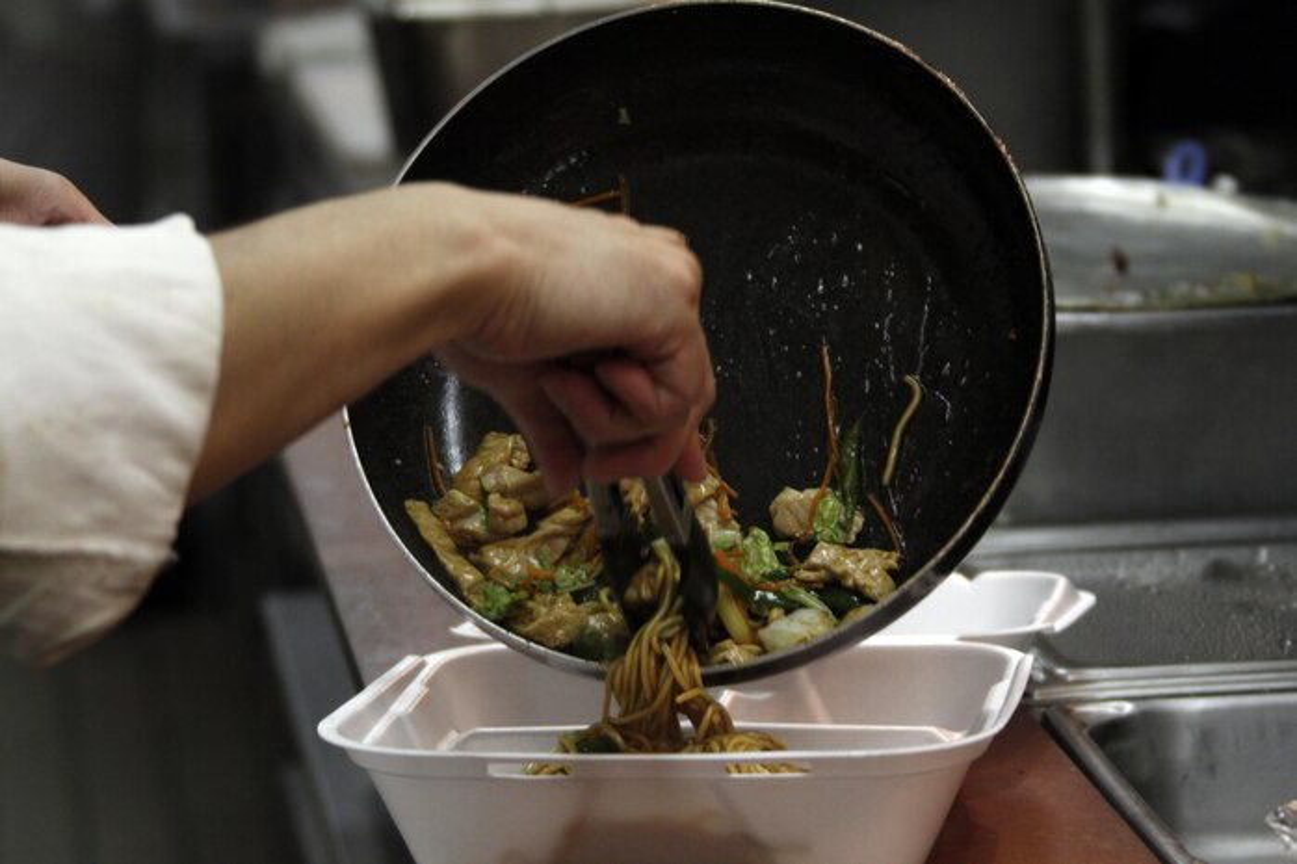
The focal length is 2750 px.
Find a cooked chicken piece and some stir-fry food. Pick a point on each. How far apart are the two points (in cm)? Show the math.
Cooked chicken piece: pixel (534, 547), depth ≈ 94.7 cm
Stir-fry food: pixel (751, 562), depth ≈ 95.2 cm
Gap in the image plane ≈ 7.5 cm
Depth gap = 95.2 - 94.7 = 0.5 cm
Total distance = sqrt(gap in the image plane^2 + depth gap^2) = sqrt(7.5^2 + 0.5^2) = 7.5 cm
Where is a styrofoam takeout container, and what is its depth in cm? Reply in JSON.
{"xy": [996, 608], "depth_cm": 105.5}
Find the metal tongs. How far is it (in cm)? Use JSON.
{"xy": [675, 536], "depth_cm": 89.2}
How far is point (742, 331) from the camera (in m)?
0.983
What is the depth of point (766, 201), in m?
0.976
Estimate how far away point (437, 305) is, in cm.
77.6
